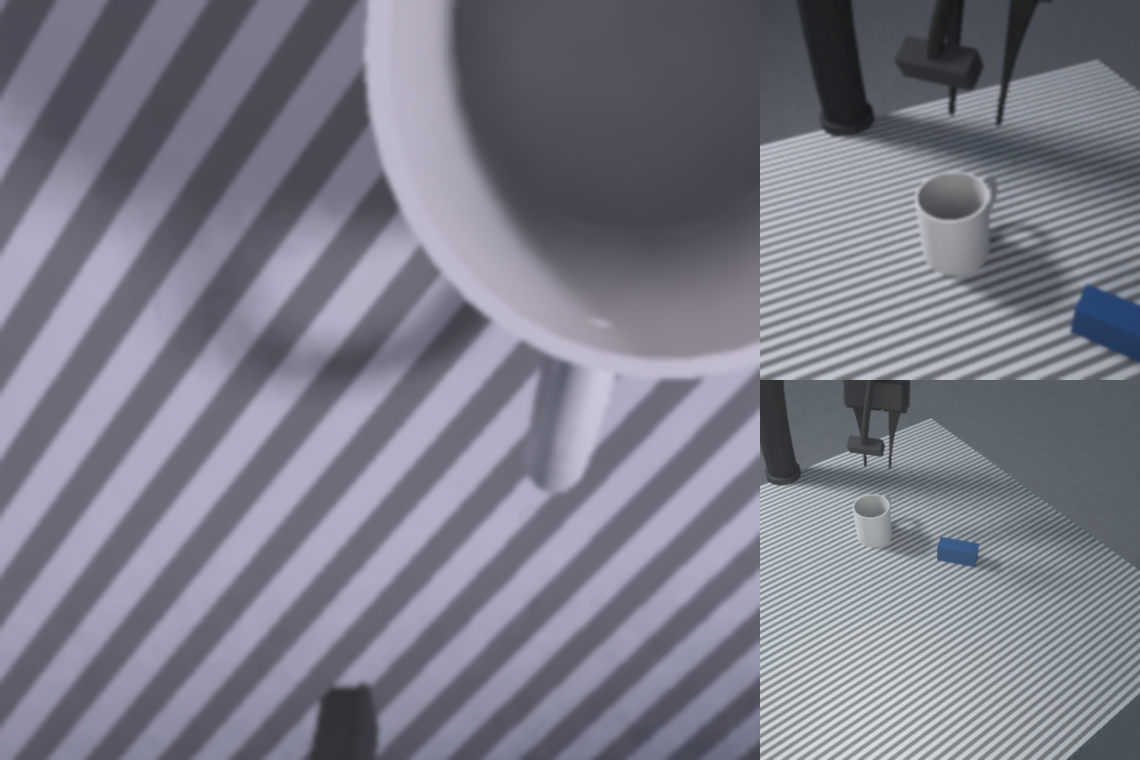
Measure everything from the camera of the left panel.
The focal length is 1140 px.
Depth comparison between the spot at [253, 215] and the spot at [558, 469]: which is farther? Answer: Farther: the spot at [253, 215]
Can you tell how far the spot at [492, 617] is from the camera? [millimeters] Answer: 291 millimetres, roughly.
What's the depth of the mug at pixel [675, 53] in this frame? [millimeters] Answer: Somewhere near 236 millimetres.
How much distance separates the camera from the spot at [448, 492]? [millimeters] Answer: It's 281 millimetres away.
I want to know how far the spot at [706, 279] is from the camera. [millimeters] Answer: It's roughly 202 millimetres from the lens.
